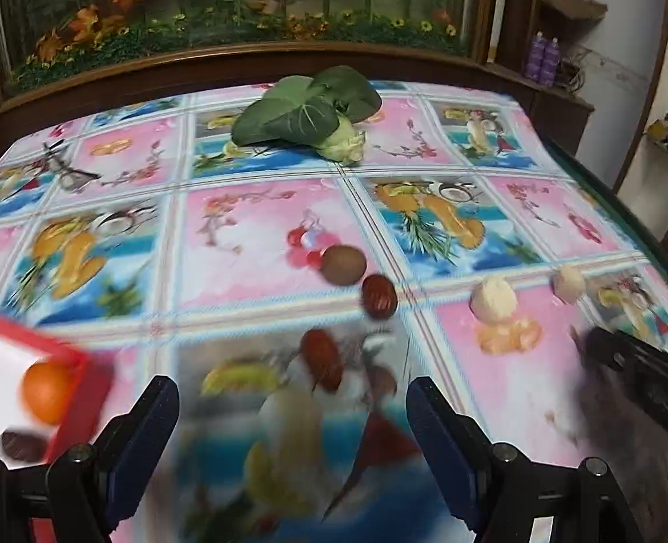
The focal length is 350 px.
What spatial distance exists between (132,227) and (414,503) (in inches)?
9.53

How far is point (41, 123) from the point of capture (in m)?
0.782

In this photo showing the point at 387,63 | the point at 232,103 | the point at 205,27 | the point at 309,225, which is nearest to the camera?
the point at 309,225

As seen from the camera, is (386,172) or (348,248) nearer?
(348,248)

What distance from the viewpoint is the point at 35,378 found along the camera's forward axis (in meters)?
0.102

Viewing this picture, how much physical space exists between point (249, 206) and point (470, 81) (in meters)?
1.191

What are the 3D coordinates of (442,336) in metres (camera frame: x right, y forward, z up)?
(0.058, 0.180, -0.034)

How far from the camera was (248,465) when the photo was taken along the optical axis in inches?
4.89

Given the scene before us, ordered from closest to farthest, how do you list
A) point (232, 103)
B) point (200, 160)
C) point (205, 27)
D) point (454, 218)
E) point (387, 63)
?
point (454, 218) → point (200, 160) → point (232, 103) → point (205, 27) → point (387, 63)

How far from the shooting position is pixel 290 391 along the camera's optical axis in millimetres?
151

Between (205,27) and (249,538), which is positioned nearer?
(249,538)

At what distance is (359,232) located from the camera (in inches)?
9.28

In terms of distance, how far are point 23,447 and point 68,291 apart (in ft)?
0.366

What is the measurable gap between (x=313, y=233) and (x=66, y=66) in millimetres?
1140

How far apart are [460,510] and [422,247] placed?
0.182 metres

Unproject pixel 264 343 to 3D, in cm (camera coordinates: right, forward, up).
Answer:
(-3.4, 16.7, -3.5)

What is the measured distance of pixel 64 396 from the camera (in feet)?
0.344

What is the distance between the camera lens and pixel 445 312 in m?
0.192

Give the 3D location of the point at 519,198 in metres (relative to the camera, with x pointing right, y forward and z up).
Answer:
(0.181, 0.304, 0.072)

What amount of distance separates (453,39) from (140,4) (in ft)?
3.410

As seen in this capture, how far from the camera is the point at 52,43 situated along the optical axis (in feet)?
2.188

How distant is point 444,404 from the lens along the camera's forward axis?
0.094m

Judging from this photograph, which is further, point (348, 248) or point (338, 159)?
point (338, 159)
